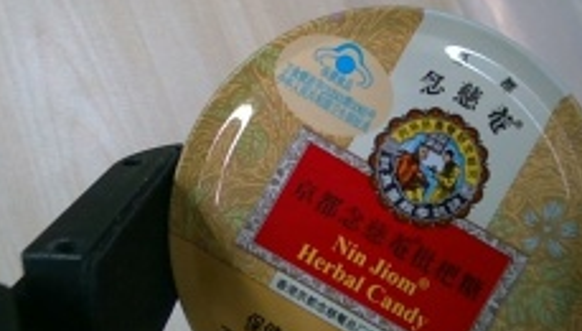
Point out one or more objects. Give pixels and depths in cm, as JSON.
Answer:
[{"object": "round glossy gold candy tin", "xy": [395, 220], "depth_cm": 7.3}]

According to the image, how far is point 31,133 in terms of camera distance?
0.23 metres

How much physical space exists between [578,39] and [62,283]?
0.22 metres

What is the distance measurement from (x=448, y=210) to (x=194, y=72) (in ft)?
0.55

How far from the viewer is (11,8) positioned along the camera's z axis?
22.9 cm

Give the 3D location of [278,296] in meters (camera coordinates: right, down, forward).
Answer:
(-0.002, 0.017, 0.075)

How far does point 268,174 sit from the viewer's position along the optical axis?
0.07 meters

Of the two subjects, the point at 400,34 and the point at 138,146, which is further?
the point at 138,146

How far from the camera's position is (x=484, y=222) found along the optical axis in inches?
2.85

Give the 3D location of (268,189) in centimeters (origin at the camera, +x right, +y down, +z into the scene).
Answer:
(-0.3, 0.3, 7.5)

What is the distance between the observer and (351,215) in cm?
7.4

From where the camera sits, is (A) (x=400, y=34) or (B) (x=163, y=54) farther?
(B) (x=163, y=54)

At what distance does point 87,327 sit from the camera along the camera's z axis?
6.5cm

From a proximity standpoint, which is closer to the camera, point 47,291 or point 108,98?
point 47,291

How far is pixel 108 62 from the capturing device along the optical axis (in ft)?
0.74

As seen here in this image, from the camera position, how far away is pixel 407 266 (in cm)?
7.3

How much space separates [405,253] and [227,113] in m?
0.03
